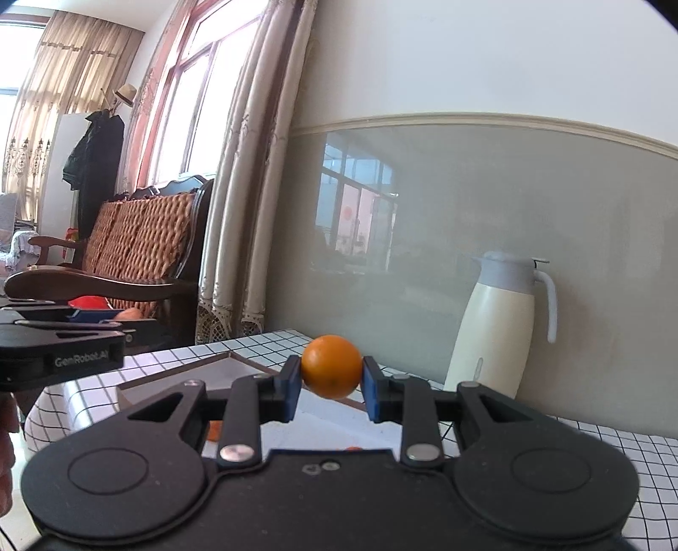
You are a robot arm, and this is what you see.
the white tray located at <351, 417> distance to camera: 15.4 inches.
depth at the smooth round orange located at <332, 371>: 5.1 inches.
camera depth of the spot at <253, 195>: 31.4 inches.
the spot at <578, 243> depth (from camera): 17.6 inches.
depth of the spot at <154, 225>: 41.5 inches.
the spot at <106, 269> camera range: 51.1 inches.
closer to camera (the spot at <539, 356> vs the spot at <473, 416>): The spot at <473, 416>.
